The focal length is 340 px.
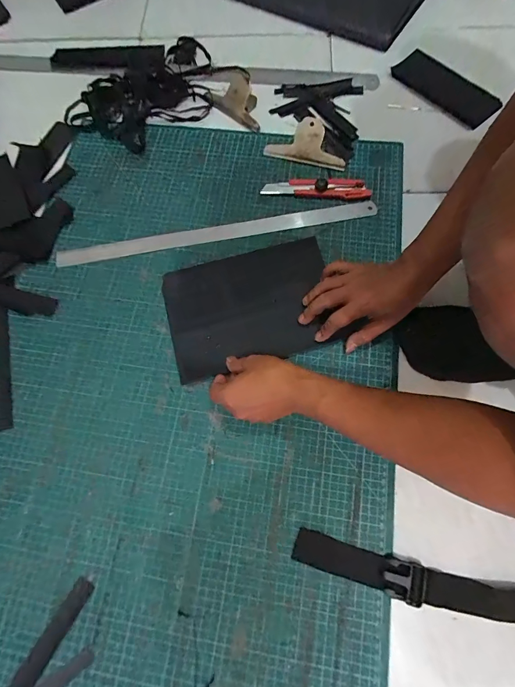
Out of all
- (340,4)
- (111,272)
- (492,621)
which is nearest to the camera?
(492,621)

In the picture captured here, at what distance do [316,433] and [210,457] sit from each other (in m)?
0.143

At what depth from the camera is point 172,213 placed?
56.4 cm

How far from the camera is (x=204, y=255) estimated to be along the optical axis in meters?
0.538

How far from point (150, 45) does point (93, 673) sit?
3.389ft

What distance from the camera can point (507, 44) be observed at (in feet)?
2.229

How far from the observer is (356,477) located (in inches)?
16.90

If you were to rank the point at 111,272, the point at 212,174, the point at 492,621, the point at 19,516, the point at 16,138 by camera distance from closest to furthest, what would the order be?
the point at 492,621
the point at 19,516
the point at 111,272
the point at 212,174
the point at 16,138

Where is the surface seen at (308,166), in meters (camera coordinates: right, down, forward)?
(0.088, -0.307, 0.584)

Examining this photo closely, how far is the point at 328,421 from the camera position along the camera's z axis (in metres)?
0.343

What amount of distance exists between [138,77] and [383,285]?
0.637m

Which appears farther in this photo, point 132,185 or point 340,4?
point 340,4

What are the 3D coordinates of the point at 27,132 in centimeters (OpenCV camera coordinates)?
(-55.0, -50.5, 80.7)

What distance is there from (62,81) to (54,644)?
0.940m

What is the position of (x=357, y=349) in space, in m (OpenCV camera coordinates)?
(0.143, 0.009, 0.479)

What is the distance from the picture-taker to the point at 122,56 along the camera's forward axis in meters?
0.694

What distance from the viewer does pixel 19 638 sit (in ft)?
1.280

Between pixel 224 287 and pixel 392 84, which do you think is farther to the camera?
pixel 392 84

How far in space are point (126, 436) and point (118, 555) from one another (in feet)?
0.466

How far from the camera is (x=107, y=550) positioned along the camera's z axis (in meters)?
0.415

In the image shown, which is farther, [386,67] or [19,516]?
[386,67]

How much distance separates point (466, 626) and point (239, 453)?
1.041 feet

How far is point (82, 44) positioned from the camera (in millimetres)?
717
